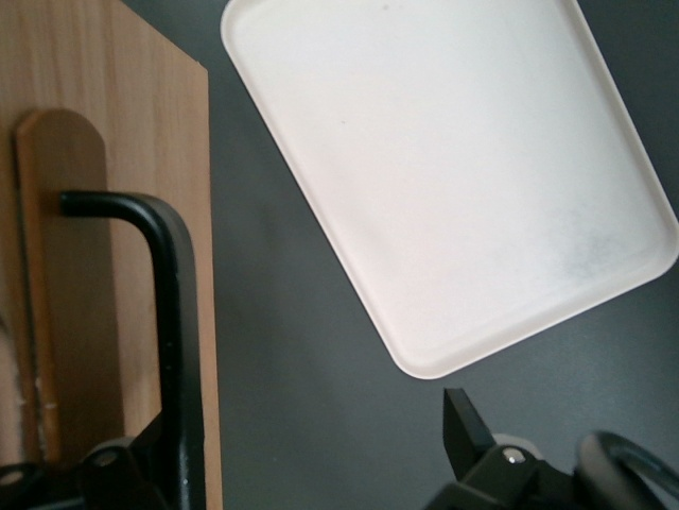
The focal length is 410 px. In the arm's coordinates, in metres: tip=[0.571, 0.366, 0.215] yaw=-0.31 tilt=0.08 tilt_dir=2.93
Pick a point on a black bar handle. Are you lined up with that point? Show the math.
Black bar handle: pixel (171, 319)
Going straight down, the gripper lands at: (355, 279)
Offset right in the image ≈ -0.033 m
Offset up in the image ≈ 0.043 m, ignoring height (the point only appears below the landing spot because of the viewpoint)
Image right, in the arm's axes = (cos(yaw), sin(yaw)) = (cos(-0.31), sin(-0.31)) = (0.952, -0.305)
Image up, in the arm's axes = (-sin(yaw), cos(yaw)) = (0.305, 0.952)
Move = offset right × image right + offset up × image up = -0.033 × (0.952, -0.305) + 0.043 × (0.305, 0.952) = (-0.018, 0.051) m
Goal = tip + move = (0.571, 0.366) + (-0.018, 0.051) = (0.553, 0.417) m
Distance to move = √((-0.018)² + 0.051²) = 0.054 m
Lined up (within 0.02 m)? 0.054 ≥ 0.02, so no
